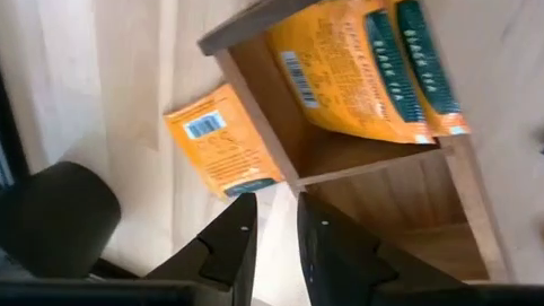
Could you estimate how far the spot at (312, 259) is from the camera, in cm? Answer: 9.5 cm
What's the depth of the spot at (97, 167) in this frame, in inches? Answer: 11.8 in
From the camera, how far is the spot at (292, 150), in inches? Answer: 6.9 in
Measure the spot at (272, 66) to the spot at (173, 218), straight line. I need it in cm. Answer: 18.7 cm
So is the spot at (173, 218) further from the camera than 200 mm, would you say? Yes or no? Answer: yes
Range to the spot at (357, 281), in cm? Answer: 6.7 cm
